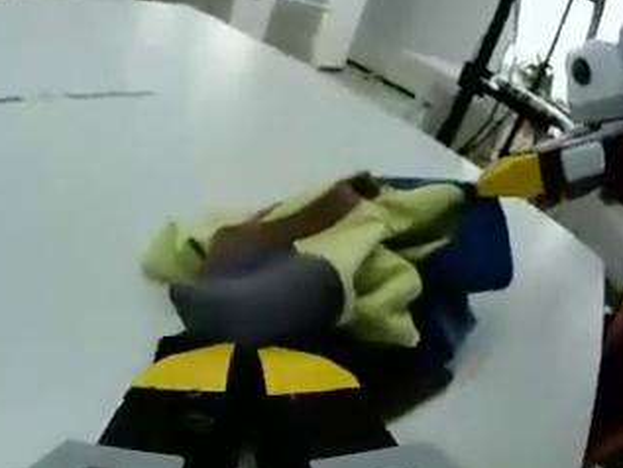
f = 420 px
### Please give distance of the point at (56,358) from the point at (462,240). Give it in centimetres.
24.0

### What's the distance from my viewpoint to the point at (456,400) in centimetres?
24.8

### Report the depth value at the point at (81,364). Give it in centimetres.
17.3

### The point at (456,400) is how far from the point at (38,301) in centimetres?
25.7

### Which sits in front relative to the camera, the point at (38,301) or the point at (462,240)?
point at (38,301)

